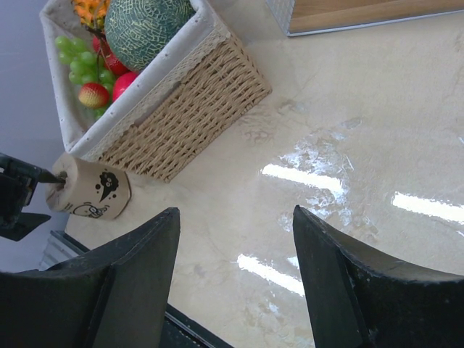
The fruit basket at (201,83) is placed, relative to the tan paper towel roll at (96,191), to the right in this shot.
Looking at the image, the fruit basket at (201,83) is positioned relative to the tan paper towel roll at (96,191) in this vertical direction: up.
